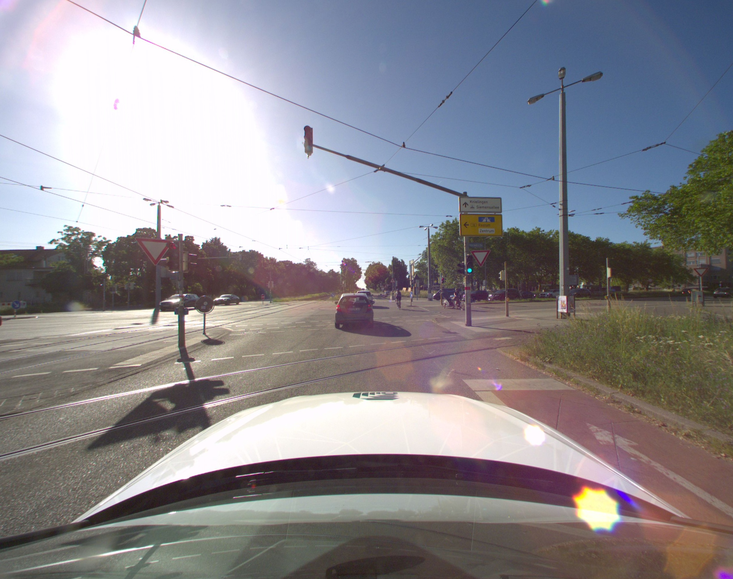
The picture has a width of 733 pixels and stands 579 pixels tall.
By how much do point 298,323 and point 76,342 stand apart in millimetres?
8041

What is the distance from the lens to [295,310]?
24.5 m

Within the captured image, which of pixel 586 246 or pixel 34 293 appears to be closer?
pixel 34 293

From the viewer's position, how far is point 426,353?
702cm

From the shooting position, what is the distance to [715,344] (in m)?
4.22

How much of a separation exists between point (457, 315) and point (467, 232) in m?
6.94

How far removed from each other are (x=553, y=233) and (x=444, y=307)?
213 feet

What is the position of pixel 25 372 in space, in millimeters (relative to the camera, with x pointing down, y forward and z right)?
(1762, 5815, -7331)

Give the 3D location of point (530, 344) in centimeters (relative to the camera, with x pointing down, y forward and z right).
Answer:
(137, 678, 393)

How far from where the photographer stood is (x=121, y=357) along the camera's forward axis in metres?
6.89

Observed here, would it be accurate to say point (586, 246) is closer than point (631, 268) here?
Yes

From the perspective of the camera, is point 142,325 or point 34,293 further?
point 34,293

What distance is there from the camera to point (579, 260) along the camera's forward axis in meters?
67.3

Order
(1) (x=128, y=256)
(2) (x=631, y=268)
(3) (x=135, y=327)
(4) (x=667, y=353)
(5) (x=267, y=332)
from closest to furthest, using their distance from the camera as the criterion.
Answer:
(4) (x=667, y=353), (5) (x=267, y=332), (3) (x=135, y=327), (1) (x=128, y=256), (2) (x=631, y=268)

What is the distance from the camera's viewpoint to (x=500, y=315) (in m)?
16.9

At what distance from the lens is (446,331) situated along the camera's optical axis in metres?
11.1

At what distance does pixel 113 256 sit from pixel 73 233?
8.31 meters

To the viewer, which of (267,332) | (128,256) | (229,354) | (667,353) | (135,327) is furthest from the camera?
(128,256)

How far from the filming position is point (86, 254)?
41002 mm

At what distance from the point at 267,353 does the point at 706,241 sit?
5296cm

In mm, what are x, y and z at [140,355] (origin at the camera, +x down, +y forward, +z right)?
(1733, 7089, -5969)

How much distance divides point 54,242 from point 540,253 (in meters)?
90.4

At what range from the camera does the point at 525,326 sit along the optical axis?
11827 mm
